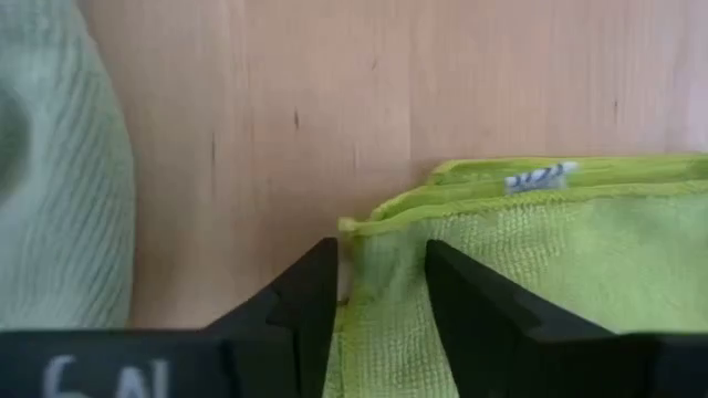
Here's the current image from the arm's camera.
Of the two sideways gaps around the cloth at (68, 191), is the gap to the left border the smaller one?
yes
If the image were rotated 180 degrees, which side would the lime green towel at (599, 242) be on, left or right?
left
Is the cloth at (68, 191)'s pixel x-coordinate less than half the image width?
yes
